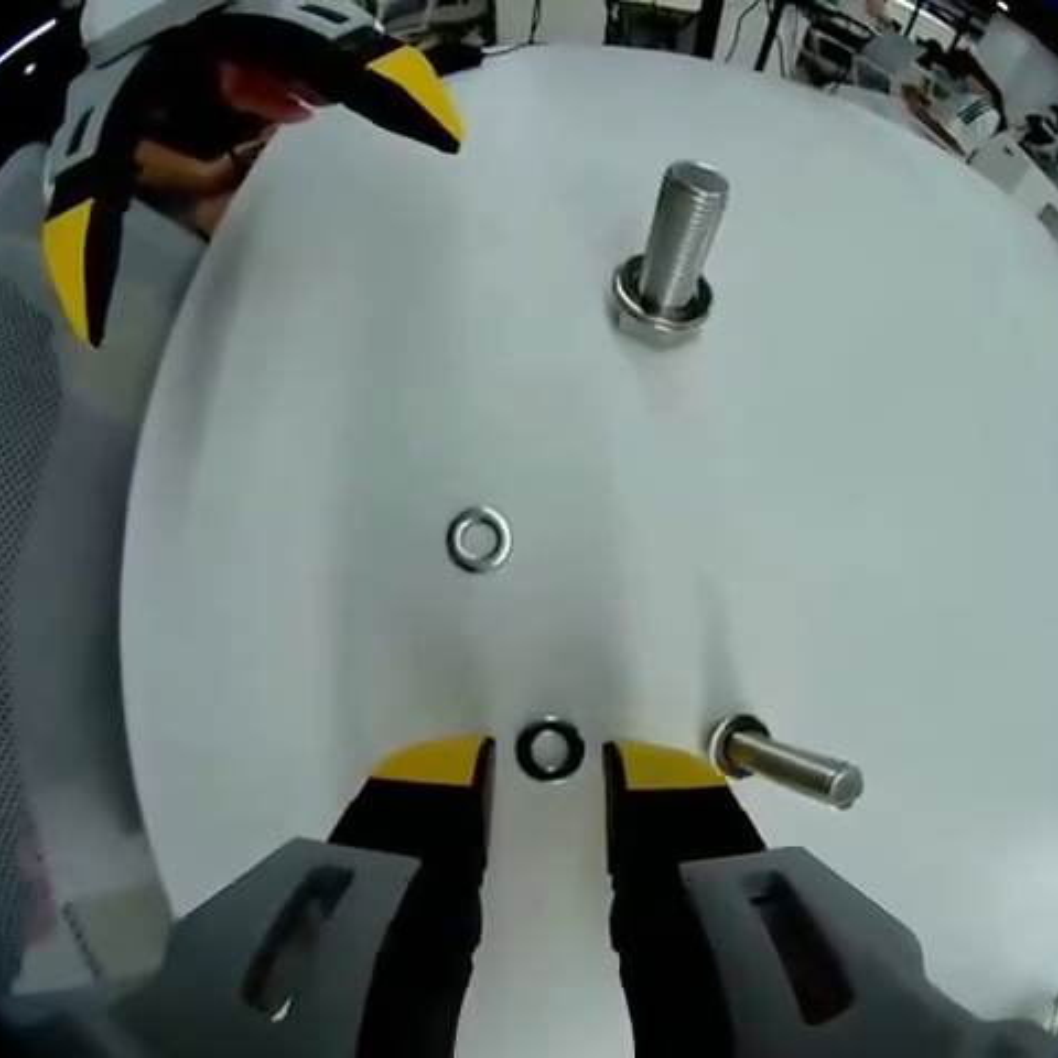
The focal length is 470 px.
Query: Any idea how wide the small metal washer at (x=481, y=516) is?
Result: approximately 1.9 cm
